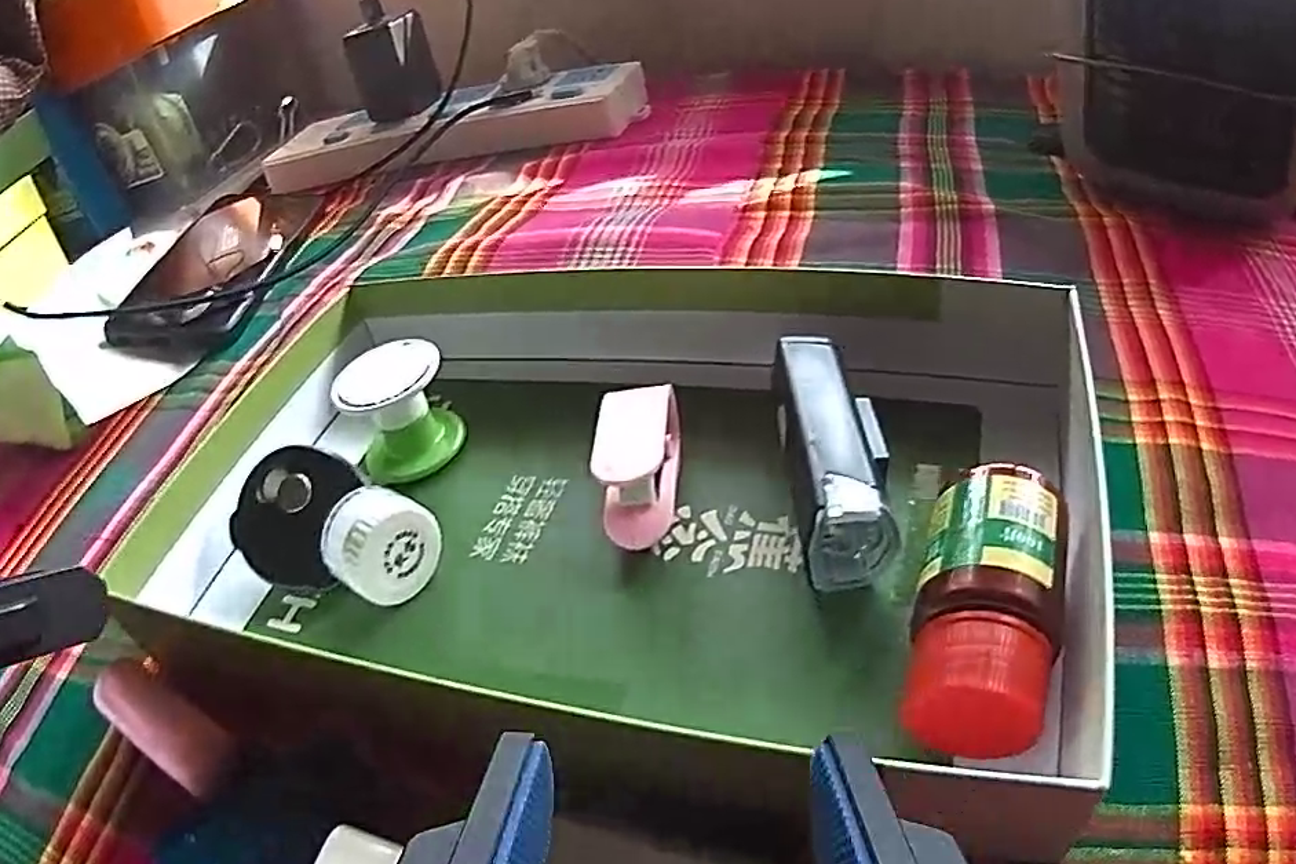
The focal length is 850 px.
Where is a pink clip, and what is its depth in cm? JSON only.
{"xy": [635, 433], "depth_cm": 21.2}
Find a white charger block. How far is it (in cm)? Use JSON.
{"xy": [590, 102], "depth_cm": 42.3}
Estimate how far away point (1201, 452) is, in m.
0.209
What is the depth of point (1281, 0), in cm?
21.3
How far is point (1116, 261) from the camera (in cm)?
28.1
